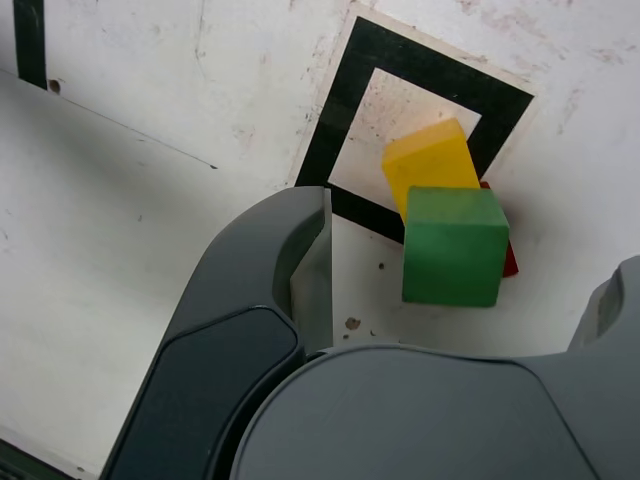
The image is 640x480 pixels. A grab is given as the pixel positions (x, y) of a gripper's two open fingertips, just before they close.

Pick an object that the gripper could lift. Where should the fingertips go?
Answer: [[373, 238], [527, 197]]

